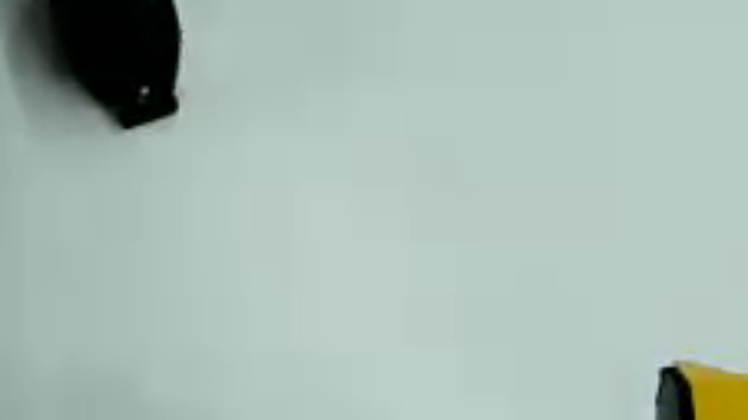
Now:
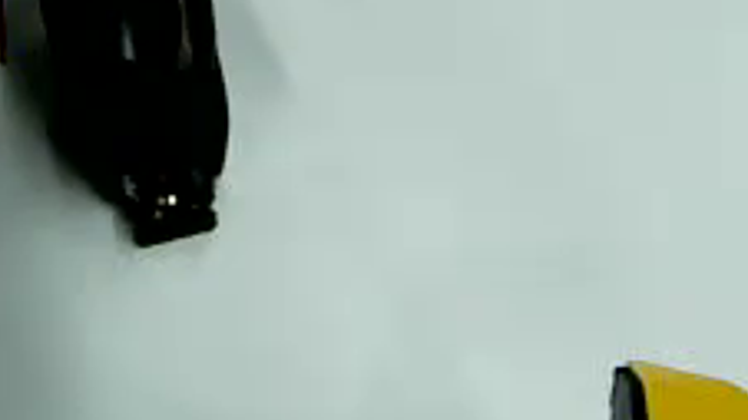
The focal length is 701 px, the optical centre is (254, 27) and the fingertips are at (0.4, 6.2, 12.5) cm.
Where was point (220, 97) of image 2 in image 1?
[173, 20]
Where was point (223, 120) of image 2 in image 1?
[176, 39]
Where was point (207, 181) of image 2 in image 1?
[168, 83]
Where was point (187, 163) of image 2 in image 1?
[155, 63]
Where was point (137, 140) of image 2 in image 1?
[118, 48]
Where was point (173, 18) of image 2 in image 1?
out of view
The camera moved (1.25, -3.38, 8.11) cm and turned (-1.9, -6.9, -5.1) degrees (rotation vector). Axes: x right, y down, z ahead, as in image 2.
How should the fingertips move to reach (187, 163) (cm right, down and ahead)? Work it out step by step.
Match in image 1: (155, 63)
Lens distortion: small
With the camera's turn undone = (155, 63) rotated by (1.9, 6.9, 5.1) degrees = (238, 34)
Disparity in y = 34 - 163 = -129 px
Pixels from centre = 34 - 27 = 7 px
Depth = (focal length · move down - pixels from centre · move ahead) / disparity = (701 · (-3.38) - 7 · 8.11) / (-129) = (-2369.38 - 56.77) / (-129) = -2426.15 / (-129) = 18.8 cm
Right of the camera = (x - centre x) · depth / focal length = (187 - 254) · 18.8 / 701 = -1.8 cm
Down from the camera = (y - centre y) · depth / focal length = (163 - 27) · 18.8 / 701 = 3.6 cm
From the fingertips = (right, down, depth) - fingertips = (-1.8, 3.6, 18.8) - (0.4, 6.2, 12.5) = (-2.2, -2.6, 6.3) cm
If I closed now, would that point be between the fingertips? no
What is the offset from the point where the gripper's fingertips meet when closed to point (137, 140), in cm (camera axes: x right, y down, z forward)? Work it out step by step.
Match in image 1: (118, 48)
Lens distortion: small
With the camera's turn undone = (118, 48) rotated by (1.9, 6.9, 5.1) degrees = (204, 16)
Disparity in y = 16 - 140 = -124 px
Pixels from centre = 16 - 27 = -11 px
Depth = (focal length · move down - pixels from centre · move ahead) / disparity = (701 · (-3.38) - (-11) · 8.11) / (-124) = (-2369.38 - (-89.21)) / (-124) = -2280.17 / (-124) = 18.4 cm
Right of the camera = (x - centre x) · depth / focal length = (137 - 254) · 18.4 / 701 = -3.1 cm
Down from the camera = (y - centre y) · depth / focal length = (140 - 27) · 18.4 / 701 = 3.0 cm
From the fingertips = (right, down, depth) - fingertips = (-3.1, 3.0, 18.4) - (0.4, 6.2, 12.5) = (-3.5, -3.2, 5.9) cm
If I closed now, would that point be between the fingertips? no
